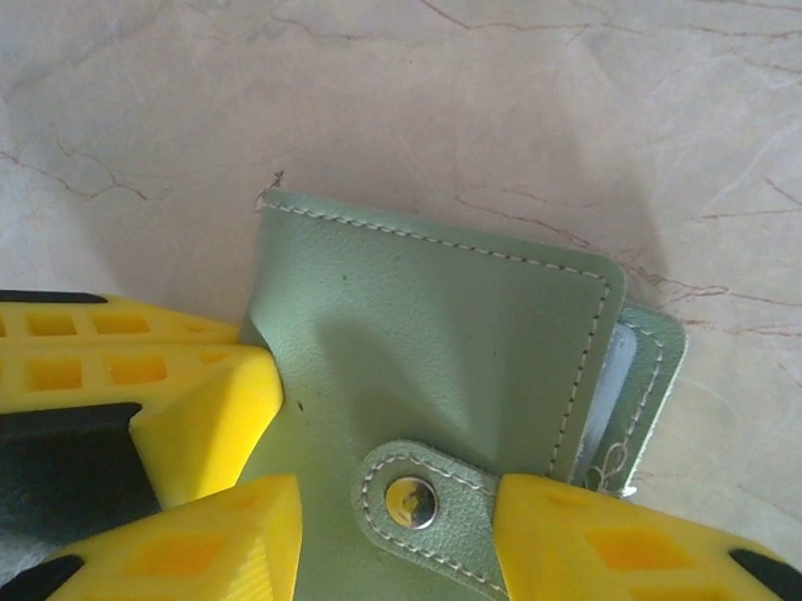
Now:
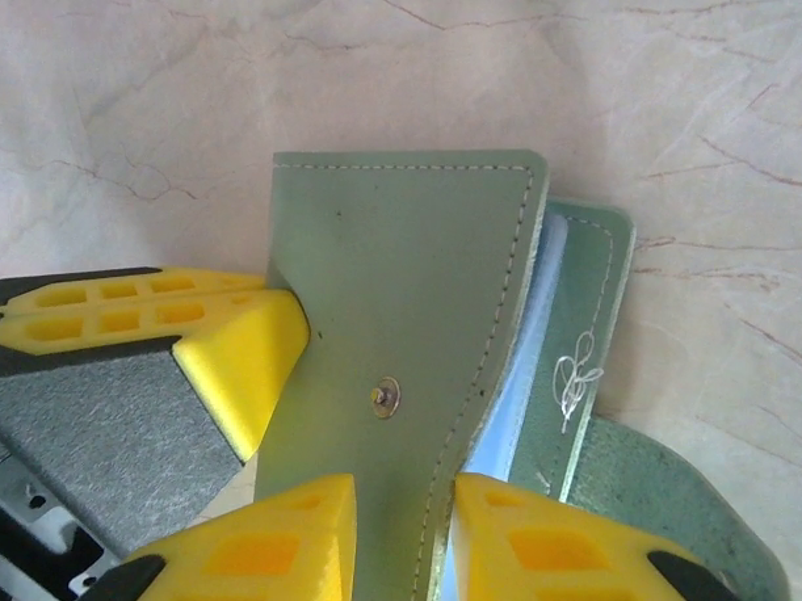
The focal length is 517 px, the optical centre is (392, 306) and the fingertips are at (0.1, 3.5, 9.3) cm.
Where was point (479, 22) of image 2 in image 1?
[512, 24]
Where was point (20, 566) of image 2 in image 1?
out of view
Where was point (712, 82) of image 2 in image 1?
[783, 117]
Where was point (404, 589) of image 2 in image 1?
out of view
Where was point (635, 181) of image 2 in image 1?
[686, 222]
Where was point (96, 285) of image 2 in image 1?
[19, 313]
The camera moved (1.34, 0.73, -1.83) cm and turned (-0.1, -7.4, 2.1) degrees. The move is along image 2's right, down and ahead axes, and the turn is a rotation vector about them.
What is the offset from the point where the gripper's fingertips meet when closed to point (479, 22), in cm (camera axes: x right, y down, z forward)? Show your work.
Match in image 1: (512, 24)
Lens distortion: small
With the camera's turn undone = (512, 24) rotated by (0.1, 7.4, -2.1) degrees = (574, 6)
Shift in x = 574 − 479 = 95 px
Pixels from centre = 574 − 392 = 182 px
Depth = (focal length × move right − pixels from centre × move ahead) / shift = (517 × 1.34 − 182 × (-1.83)) / 95 = (692.78 − (-333.06)) / 95 = 1025.84 / 95 = 10.8 cm
Right of the camera = (x − centre x) × depth / focal length = (479 − 392) × 10.8 / 517 = 1.8 cm
Down from the camera = (y − centre y) × depth / focal length = (22 − 306) × 10.8 / 517 = -5.9 cm
Offset = (right, down, depth) − fingertips = (1.8, -5.9, 10.8) − (0.1, 3.5, 9.3) = (1.7, -9.4, 1.5) cm
If I closed now, would that point be between the fingertips? no
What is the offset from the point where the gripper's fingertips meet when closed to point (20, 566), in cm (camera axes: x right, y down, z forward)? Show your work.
Match in image 1: out of view, so can't triangulate
Depth by eye ≈ 10.5 cm
Right of the camera = (x − centre x) × depth / focal length = (20 − 392) × 10.5 / 517 = -7.6 cm
Down from the camera = (y − centre y) × depth / focal length = (566 − 306) × 10.5 / 517 = 5.3 cm
Offset = (right, down, depth) − fingertips = (-7.6, 5.3, 10.5) − (0.1, 3.5, 9.3) = (-7.7, 1.8, 1.2) cm
If I closed now, would that point be between the fingertips? no
